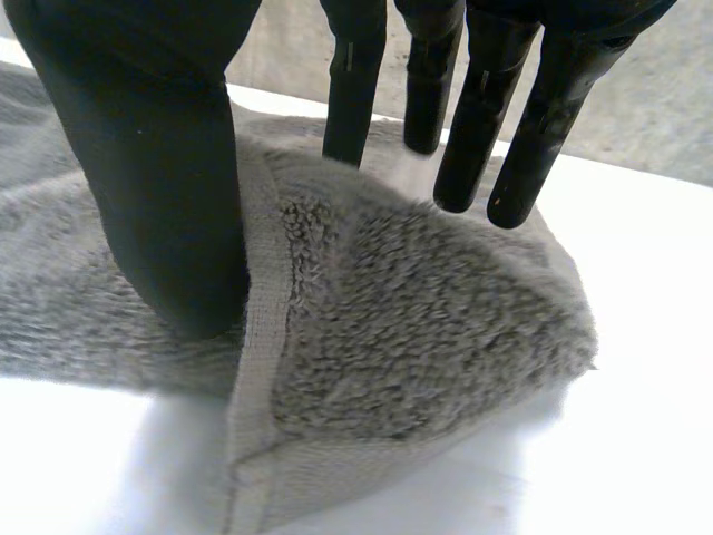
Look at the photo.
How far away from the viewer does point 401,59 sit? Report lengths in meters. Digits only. 0.57
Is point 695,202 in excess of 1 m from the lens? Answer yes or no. No
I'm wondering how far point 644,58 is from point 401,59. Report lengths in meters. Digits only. 0.29
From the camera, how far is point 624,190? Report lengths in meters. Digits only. 0.50
